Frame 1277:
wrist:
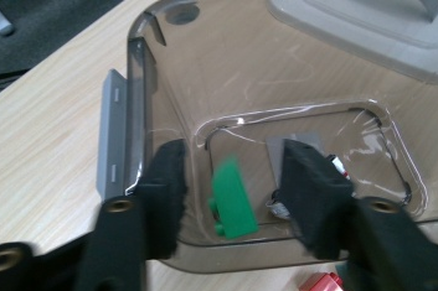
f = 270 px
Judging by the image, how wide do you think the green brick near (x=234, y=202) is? 3.3 cm.
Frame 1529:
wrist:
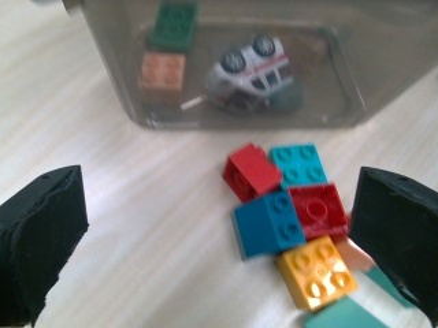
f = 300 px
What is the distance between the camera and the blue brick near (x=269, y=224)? 17.2 cm.
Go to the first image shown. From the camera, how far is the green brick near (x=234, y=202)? 23.4 cm.
